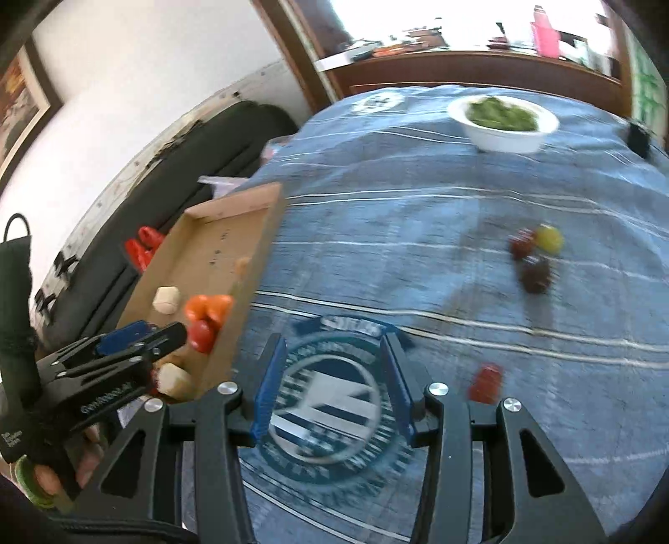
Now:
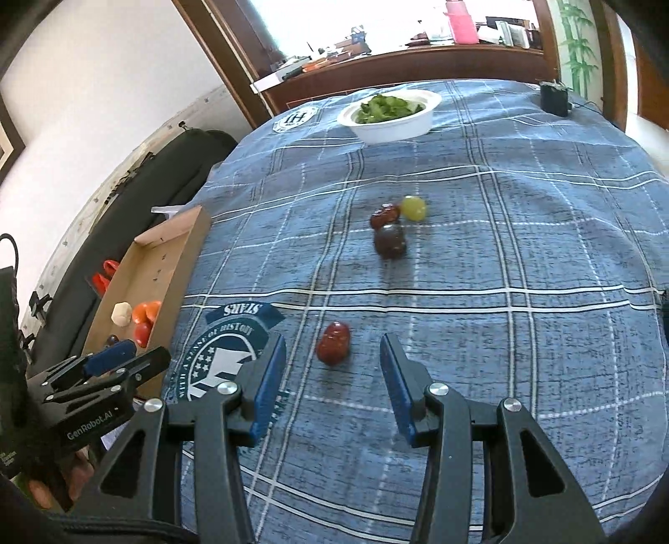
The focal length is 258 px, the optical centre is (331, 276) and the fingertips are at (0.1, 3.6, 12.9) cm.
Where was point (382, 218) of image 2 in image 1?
[524, 244]
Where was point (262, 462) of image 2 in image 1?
[380, 514]
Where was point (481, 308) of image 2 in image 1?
[604, 358]
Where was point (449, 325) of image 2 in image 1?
[582, 373]
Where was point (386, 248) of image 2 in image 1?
[531, 280]
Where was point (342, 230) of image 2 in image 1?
[476, 247]
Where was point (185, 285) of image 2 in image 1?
[258, 277]
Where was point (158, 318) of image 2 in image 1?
[227, 321]
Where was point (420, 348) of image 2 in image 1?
[558, 395]
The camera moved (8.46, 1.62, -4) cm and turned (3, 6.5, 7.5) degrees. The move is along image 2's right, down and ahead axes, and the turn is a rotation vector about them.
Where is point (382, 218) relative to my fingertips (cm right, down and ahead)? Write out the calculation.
Match in image 1: (524, 244)
Lens distortion: too large to triangulate
Estimated depth: about 21.9 cm
Right of the camera: about 4.5 cm
Down from the camera: about -5.1 cm
From the fingertips = (right, down, depth) - fingertips = (4.5, -5.1, 21.9) - (0.1, 3.6, 12.9) = (4.4, -8.7, 9.0) cm
Between the fingers? no
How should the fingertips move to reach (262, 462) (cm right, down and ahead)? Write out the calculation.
Match in image 1: (380, 514)
Lens distortion: too large to triangulate
Estimated depth: about 14.0 cm
Right of the camera: about -4.8 cm
Down from the camera: about 12.9 cm
From the fingertips = (right, down, depth) - fingertips = (-4.8, 12.9, 14.0) - (0.1, 3.6, 12.9) = (-4.9, 9.3, 1.1) cm
Between the fingers? no
